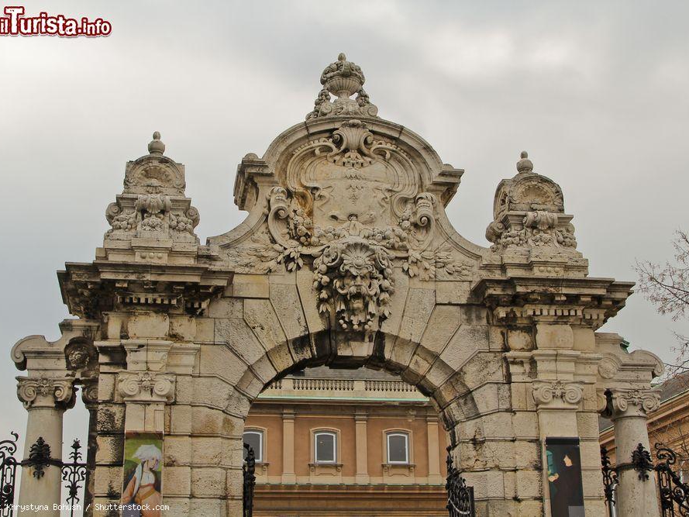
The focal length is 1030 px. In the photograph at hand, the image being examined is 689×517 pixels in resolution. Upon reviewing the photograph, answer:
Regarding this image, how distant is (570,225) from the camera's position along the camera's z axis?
14.0 metres

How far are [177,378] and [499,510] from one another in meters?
4.24

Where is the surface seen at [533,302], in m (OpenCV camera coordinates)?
(2.44, 0.57, 13.31)

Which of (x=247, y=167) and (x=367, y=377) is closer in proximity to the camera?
(x=247, y=167)

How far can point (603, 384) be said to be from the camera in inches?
536

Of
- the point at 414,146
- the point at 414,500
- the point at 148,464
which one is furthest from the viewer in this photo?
the point at 414,500

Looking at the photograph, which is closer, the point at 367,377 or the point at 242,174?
the point at 242,174

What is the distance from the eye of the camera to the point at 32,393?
12.7 meters

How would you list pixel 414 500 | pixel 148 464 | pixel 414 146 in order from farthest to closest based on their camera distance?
pixel 414 500 > pixel 414 146 > pixel 148 464

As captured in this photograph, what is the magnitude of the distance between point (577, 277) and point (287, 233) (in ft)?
12.5

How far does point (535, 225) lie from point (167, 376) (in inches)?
206

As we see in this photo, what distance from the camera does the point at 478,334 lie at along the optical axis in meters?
13.4

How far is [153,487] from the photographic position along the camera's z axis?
38.6 ft

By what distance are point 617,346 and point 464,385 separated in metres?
2.30

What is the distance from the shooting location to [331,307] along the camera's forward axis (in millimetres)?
13156

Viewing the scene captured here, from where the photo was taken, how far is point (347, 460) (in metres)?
30.2

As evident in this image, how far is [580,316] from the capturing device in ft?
44.2

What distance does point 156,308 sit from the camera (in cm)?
1266

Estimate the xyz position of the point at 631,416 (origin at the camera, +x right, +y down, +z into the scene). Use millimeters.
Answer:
(3771, 2079, 13578)

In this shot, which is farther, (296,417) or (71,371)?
(296,417)

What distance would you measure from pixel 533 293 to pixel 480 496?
8.67 ft

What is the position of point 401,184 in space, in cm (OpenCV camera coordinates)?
(77, -102, 1407)

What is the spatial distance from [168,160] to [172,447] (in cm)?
371
